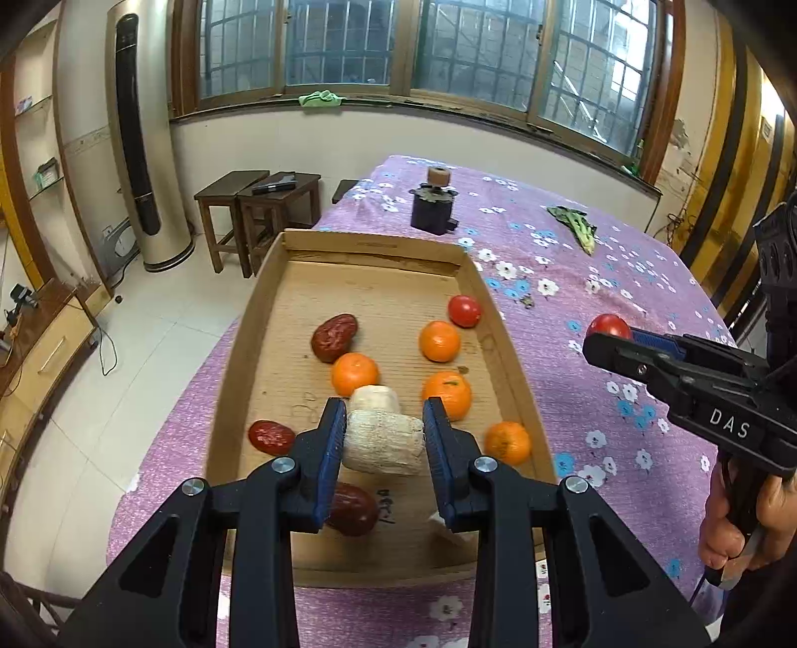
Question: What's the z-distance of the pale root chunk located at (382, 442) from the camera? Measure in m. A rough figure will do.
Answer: It's roughly 0.10 meters from the lens.

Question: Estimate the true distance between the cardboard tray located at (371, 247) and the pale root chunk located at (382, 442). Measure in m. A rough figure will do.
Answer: Roughly 0.25 meters.

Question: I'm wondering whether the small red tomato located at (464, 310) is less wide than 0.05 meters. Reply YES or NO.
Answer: YES

